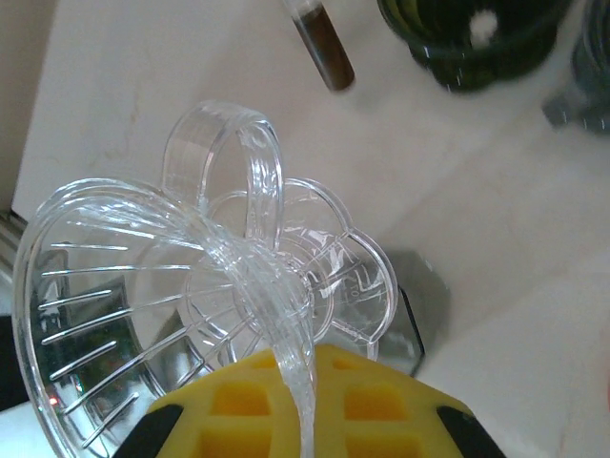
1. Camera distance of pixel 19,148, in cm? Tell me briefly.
Depth: 54.4 centimeters.
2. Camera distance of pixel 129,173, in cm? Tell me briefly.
Depth: 42.0 centimeters.
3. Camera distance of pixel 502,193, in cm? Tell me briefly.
Depth: 25.1 centimeters.
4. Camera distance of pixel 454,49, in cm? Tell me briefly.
Depth: 19.2 centimeters.
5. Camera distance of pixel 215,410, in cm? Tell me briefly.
Depth: 6.3 centimeters.
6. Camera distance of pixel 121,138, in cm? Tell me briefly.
Depth: 42.5 centimeters.
